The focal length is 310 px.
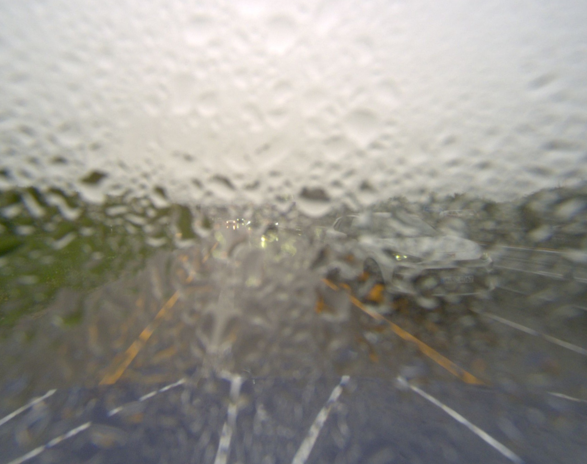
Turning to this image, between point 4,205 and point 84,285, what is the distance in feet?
52.6

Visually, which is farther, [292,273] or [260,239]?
[260,239]

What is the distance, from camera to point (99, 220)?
1735 inches

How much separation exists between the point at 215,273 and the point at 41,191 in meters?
47.6

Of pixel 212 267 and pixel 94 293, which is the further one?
pixel 212 267

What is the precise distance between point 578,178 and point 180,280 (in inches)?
2284

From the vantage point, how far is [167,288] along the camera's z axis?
24.2 ft

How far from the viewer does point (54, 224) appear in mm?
37091

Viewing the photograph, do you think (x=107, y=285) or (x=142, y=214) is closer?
(x=107, y=285)

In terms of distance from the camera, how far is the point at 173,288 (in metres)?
7.49

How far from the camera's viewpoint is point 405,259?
6305mm

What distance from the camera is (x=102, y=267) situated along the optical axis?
10.2 m

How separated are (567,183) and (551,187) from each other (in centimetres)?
505

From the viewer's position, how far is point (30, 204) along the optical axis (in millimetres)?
37389

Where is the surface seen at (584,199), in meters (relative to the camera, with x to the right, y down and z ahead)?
(34.03, -4.04, 44.22)

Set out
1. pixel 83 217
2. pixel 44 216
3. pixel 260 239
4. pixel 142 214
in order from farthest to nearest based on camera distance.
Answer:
pixel 142 214, pixel 83 217, pixel 44 216, pixel 260 239

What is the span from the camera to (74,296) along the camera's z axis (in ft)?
19.5

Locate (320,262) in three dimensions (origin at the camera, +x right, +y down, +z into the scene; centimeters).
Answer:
(67, 89, 954)

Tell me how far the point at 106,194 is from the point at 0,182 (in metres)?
17.5

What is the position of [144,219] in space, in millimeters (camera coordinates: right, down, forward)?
(-28030, -2283, 54172)

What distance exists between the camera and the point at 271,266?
1080 cm

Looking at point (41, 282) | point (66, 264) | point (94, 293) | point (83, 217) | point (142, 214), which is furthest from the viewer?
point (142, 214)

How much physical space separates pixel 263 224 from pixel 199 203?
578 inches
